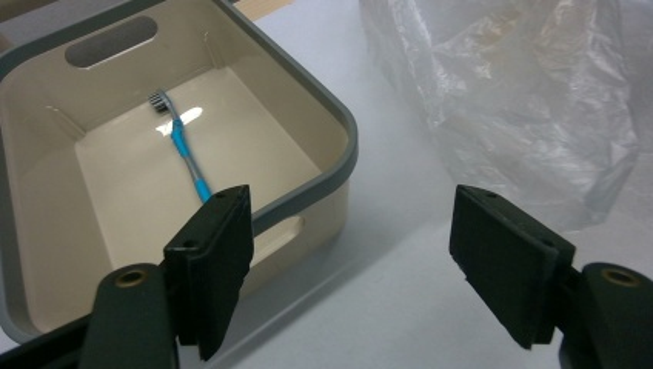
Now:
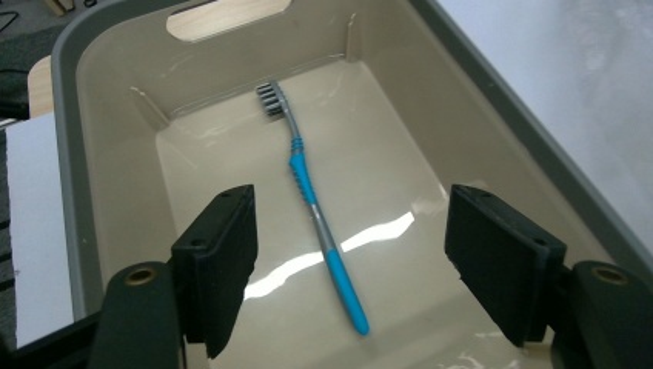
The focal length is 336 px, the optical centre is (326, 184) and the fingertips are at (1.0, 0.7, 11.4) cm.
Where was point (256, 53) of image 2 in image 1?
[142, 71]
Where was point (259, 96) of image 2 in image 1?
[151, 102]
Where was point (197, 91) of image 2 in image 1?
[104, 106]
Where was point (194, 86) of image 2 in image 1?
[100, 103]
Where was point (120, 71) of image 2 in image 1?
[35, 94]
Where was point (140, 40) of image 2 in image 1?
[48, 70]
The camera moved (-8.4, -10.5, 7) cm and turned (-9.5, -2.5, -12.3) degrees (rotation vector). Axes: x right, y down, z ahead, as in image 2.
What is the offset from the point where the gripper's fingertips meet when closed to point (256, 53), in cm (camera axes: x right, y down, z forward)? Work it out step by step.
In image 1: (142, 71)
Lens distortion: small
Corrected for the turn = (142, 71) rotated by (9.5, 2.5, 12.3) degrees = (182, -30)
Parallax in y = -30 − 53 = -83 px
Pixels from centre = -30 − 184 = -214 px
Depth = (focal length × move down − pixels from centre × move ahead) ÷ parallax = (336 × (-10.5) − (-214) × 7) ÷ (-83) = (-3528 − (-1498)) ÷ (-83) = -2030 ÷ (-83) = 24.5 cm
Right of the camera = (x − centre x) × depth ÷ focal length = (256 − 326) × 24.5 ÷ 336 = -5.1 cm
Down from the camera = (y − centre y) × depth ÷ focal length = (53 − 184) × 24.5 ÷ 336 = -9.6 cm
From the fingertips = (right, down, depth) − fingertips = (-5.1, -9.6, 24.5) − (1.0, 0.7, 11.4) = (-6.1, -10.3, 13.1) cm
Would closing now pinch that exact spot? no
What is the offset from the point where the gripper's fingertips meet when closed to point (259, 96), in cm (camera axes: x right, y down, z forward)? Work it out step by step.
In image 1: (151, 102)
Lens distortion: small
Corrected for the turn = (151, 102) rotated by (9.5, 2.5, 12.3) degrees = (187, 6)
Parallax in y = 6 − 96 = -90 px
Pixels from centre = 6 − 184 = -178 px
Depth = (focal length × move down − pixels from centre × move ahead) ÷ parallax = (336 × (-10.5) − (-178) × 7) ÷ (-90) = (-3528 − (-1246)) ÷ (-90) = -2282 ÷ (-90) = 25.4 cm
Right of the camera = (x − centre x) × depth ÷ focal length = (259 − 326) × 25.4 ÷ 336 = -5.1 cm
Down from the camera = (y − centre y) × depth ÷ focal length = (96 − 184) × 25.4 ÷ 336 = -6.7 cm
From the fingertips = (right, down, depth) − fingertips = (-5.1, -6.7, 25.4) − (1.0, 0.7, 11.4) = (-6.1, -7.4, 14.0) cm
Would closing now pinch that exact spot? no
